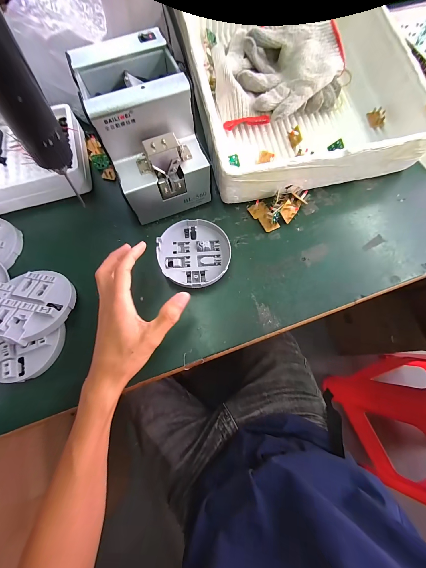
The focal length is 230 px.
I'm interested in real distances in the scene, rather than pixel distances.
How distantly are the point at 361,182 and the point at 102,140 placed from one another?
400mm

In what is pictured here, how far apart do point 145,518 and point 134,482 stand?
0.425 feet

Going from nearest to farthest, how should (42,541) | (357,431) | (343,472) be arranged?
(42,541), (343,472), (357,431)

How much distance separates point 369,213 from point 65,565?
0.564 metres

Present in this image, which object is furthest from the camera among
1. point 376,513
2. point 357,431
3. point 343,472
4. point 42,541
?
point 357,431

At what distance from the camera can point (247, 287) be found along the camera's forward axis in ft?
1.081

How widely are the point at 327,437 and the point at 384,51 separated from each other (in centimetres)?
66.5

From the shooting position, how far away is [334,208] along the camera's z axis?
1.212ft

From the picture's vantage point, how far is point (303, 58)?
366 mm

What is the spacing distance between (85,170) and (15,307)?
0.238 metres

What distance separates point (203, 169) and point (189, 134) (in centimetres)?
5.7

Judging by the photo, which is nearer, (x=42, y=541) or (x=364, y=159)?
(x=42, y=541)

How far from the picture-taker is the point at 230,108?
0.373 m

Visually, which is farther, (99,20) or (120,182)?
(99,20)

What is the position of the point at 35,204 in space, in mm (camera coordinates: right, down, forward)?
(-298, -134, 380)

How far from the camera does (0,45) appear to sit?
0.455ft

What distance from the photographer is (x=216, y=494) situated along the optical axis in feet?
1.113

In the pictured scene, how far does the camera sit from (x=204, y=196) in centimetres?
36.0

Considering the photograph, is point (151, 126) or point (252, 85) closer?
point (151, 126)

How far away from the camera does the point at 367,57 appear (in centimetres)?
39.8

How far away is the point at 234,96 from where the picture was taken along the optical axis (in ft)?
1.192

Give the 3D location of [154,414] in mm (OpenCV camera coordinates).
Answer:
(-123, 274, 478)

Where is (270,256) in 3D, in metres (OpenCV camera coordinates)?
(0.087, -0.043, 0.346)
